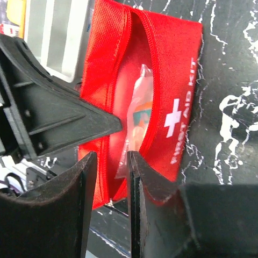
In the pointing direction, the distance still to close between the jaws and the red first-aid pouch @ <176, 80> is 7.3cm.
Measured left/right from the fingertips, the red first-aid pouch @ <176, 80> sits 5.8cm right.
